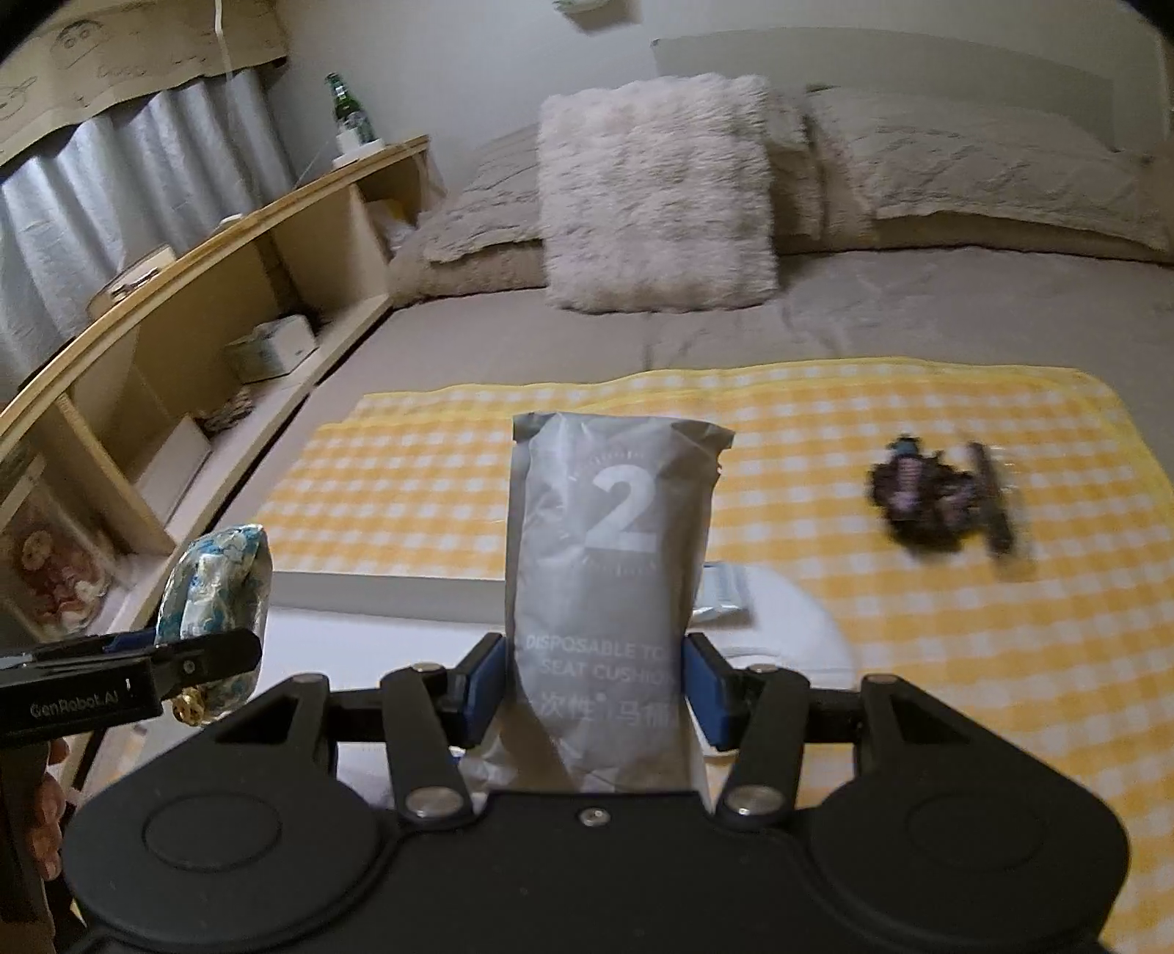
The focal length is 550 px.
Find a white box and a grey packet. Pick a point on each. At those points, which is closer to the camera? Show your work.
White box: pixel (279, 346), depth ~ 77.8 cm
Grey packet: pixel (609, 498), depth ~ 12.9 cm
Comparison: 12.9 < 77.8
Answer: grey packet
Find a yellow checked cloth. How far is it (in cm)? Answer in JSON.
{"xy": [1057, 650], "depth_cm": 26.5}
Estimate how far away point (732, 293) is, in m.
0.681
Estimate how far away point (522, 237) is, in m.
0.836
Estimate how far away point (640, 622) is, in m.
0.122
